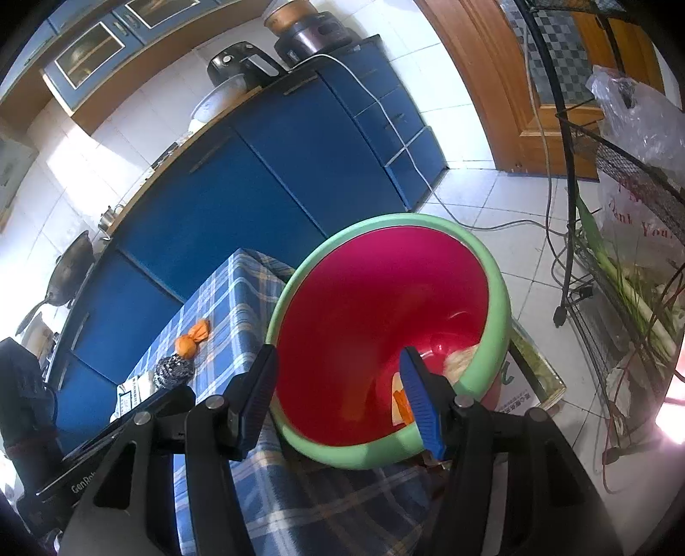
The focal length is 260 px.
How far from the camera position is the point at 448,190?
3.653 feet

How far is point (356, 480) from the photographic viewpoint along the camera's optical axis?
0.198 meters

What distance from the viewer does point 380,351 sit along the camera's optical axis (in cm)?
40.4

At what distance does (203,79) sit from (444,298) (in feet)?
4.522

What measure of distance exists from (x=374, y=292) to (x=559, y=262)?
595 mm

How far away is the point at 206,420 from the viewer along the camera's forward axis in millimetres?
64

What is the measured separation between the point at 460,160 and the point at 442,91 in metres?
0.383

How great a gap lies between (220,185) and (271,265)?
0.371 m

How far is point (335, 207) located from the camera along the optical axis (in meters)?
0.905

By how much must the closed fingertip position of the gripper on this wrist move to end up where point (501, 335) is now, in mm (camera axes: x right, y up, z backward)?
(95, 5, -4)

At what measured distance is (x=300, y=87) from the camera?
68.9cm

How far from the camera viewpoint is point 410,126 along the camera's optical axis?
100.8 cm

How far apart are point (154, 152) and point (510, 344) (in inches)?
54.73

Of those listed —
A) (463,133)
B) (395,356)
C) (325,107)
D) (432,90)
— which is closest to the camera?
(395,356)

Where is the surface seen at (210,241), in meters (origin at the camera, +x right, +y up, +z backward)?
(-0.369, 0.118, -0.683)

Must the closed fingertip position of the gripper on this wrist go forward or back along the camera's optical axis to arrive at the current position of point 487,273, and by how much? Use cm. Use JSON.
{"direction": "forward", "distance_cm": 3.6}

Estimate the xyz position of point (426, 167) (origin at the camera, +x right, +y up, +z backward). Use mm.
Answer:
(411, 546, -1119)

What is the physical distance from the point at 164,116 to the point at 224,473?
4.461 ft

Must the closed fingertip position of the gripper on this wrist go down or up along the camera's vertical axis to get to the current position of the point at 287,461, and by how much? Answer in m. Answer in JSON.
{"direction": "down", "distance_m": 0.098}

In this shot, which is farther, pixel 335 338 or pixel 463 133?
pixel 463 133

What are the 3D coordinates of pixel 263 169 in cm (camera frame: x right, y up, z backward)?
(-22.8, 34.2, -71.7)

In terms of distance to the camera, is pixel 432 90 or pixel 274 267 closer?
pixel 274 267

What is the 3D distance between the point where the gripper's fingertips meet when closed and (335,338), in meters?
0.229

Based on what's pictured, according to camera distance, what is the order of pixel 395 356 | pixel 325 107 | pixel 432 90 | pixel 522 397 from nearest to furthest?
pixel 522 397, pixel 395 356, pixel 325 107, pixel 432 90

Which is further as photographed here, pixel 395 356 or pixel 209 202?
pixel 209 202

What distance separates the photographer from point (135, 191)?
0.857 meters

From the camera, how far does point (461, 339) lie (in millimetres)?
354
